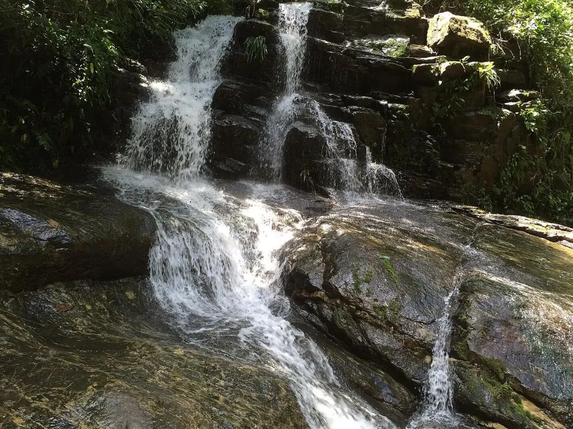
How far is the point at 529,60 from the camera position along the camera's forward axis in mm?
9779

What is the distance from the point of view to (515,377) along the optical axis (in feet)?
11.6

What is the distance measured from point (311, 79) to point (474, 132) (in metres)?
4.57

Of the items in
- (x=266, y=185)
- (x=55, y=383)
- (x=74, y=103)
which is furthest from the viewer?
(x=266, y=185)

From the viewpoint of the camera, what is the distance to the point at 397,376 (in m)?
3.80

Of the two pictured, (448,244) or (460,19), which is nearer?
(448,244)

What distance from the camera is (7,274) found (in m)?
3.13

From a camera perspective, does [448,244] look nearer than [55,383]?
No

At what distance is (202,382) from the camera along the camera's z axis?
2.64 meters

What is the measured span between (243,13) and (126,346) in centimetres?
1284

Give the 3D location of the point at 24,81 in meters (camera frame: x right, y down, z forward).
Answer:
(-4.76, -2.42, 6.24)

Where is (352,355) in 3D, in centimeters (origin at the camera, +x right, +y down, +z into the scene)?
(74, 159, 398)

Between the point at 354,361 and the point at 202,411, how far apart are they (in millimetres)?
2101

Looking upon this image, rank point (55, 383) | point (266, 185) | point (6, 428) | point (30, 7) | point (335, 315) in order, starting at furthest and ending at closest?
point (266, 185) → point (30, 7) → point (335, 315) → point (55, 383) → point (6, 428)

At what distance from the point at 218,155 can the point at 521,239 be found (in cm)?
630

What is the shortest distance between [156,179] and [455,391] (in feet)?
21.2

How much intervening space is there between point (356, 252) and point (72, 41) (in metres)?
6.44

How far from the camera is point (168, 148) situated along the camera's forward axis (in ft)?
26.2

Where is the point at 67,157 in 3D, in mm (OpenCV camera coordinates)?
(-4527, -1185, 7132)

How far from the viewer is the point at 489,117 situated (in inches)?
347

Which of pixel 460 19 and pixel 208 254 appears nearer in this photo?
pixel 208 254

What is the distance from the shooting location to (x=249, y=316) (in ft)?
14.4

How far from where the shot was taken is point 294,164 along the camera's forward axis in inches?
321
